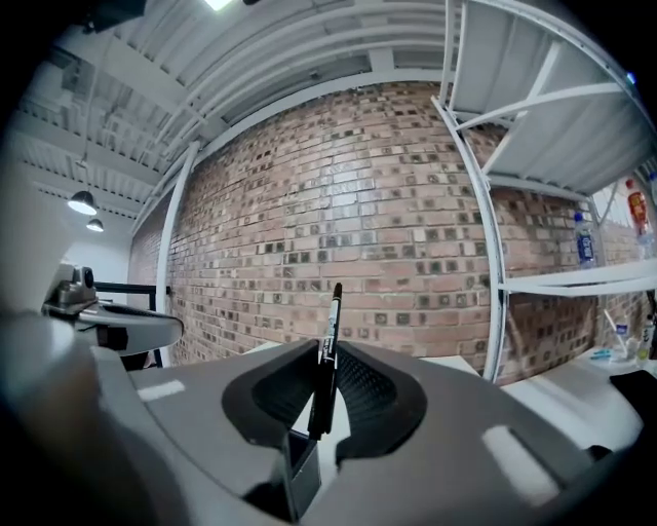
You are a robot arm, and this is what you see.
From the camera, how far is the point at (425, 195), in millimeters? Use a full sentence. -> From the lens, the point at (425, 195) is about 529 mm away.
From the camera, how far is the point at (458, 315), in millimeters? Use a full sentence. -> From the lens, the point at (458, 315) is about 437 mm away.
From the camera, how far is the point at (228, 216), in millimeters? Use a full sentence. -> From the lens, the point at (228, 216) is about 874 mm away.
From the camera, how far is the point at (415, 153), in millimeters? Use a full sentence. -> From the lens, the point at (415, 153) is about 563 mm away.
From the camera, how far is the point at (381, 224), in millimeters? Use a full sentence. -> From the lens, the point at (381, 224) is about 570 mm away.
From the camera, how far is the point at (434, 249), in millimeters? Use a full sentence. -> From the lens, the point at (434, 249) is about 496 mm away.
